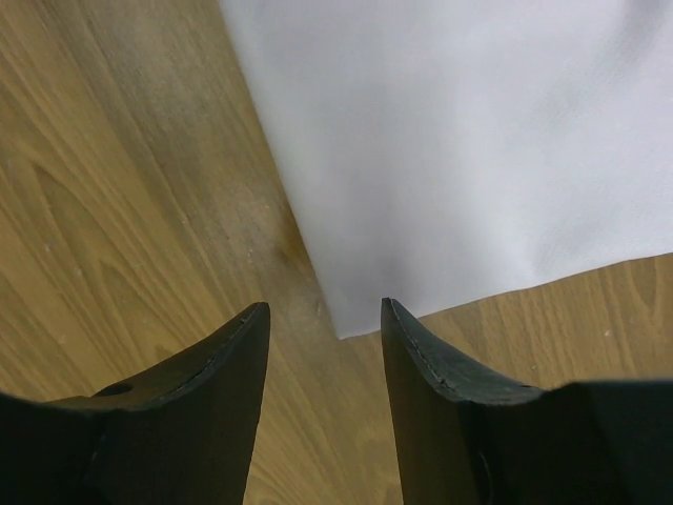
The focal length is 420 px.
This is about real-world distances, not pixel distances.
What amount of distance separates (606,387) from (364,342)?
0.155 metres

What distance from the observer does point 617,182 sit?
0.153 meters

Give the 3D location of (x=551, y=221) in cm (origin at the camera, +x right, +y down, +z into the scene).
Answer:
(8.3, -1.3, 16.1)

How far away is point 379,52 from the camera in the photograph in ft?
0.464

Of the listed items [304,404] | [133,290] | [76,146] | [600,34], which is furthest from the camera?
[304,404]

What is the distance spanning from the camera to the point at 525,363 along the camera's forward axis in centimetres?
18.7

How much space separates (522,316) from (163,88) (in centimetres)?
16.8

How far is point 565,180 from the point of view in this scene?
0.155 meters

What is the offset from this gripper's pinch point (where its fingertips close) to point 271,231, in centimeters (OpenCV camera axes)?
(-2.2, -2.9, 1.8)

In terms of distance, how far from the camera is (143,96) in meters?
0.149

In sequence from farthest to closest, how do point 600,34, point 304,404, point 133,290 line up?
point 304,404 → point 133,290 → point 600,34

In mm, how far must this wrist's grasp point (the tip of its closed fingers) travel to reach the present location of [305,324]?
37

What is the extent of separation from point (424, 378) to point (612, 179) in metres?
0.124

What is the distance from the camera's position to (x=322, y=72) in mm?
144

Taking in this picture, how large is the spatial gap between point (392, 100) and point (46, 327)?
180mm

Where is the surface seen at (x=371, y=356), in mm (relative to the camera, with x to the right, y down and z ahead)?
(15, 45, 188)

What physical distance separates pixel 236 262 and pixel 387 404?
98mm

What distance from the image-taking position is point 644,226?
15.8 centimetres

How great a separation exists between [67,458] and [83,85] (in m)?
0.146

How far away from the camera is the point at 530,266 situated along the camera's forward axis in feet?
0.552

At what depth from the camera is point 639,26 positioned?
0.435 ft

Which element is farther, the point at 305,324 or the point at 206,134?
the point at 305,324

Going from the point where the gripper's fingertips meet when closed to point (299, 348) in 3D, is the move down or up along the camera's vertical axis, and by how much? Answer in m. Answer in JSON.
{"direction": "down", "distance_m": 0.023}

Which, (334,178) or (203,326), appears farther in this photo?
(203,326)

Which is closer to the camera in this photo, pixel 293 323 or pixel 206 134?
pixel 206 134

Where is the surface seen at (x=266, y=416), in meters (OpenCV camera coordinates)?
(-0.035, 0.078, 0.203)

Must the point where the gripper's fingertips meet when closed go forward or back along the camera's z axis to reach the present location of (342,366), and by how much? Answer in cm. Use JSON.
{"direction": "forward", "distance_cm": 4.1}
